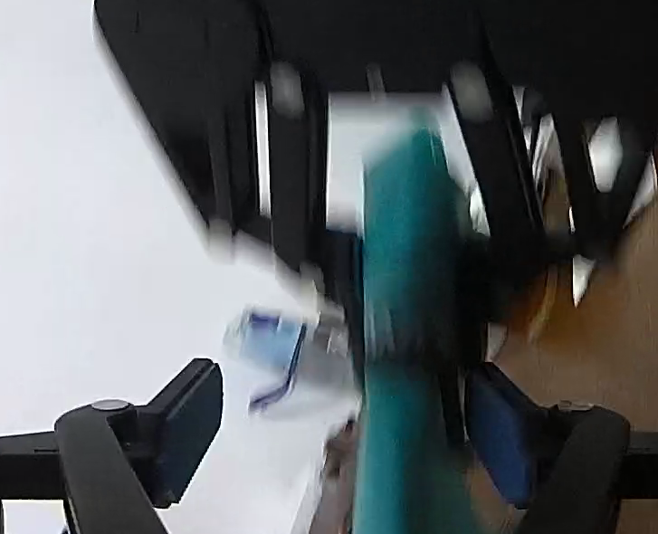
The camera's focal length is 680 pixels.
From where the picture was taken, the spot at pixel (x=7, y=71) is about 1.011 m away.
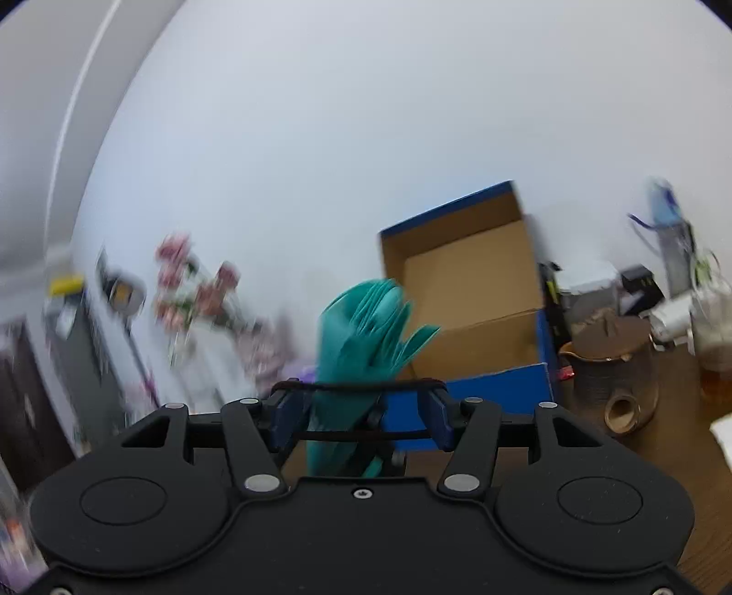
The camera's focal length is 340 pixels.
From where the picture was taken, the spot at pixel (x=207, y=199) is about 1.076 m away.
